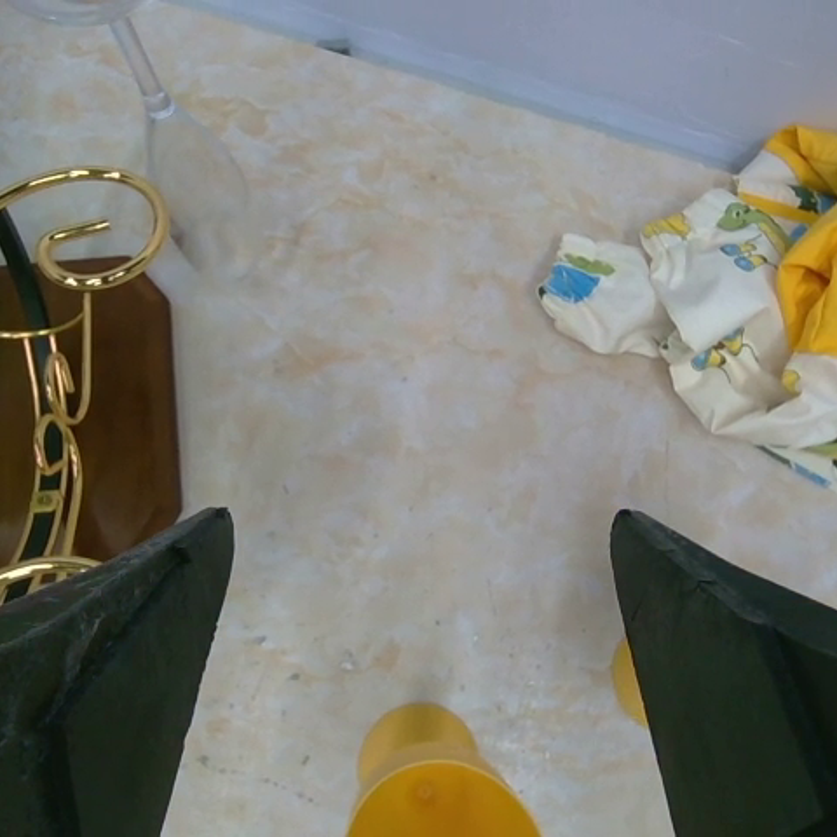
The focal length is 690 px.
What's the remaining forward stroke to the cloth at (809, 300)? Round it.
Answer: 26 cm
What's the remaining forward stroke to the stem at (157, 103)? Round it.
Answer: 24 cm
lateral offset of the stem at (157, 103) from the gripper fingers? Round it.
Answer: 13 cm left
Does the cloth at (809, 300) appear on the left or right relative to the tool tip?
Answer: right
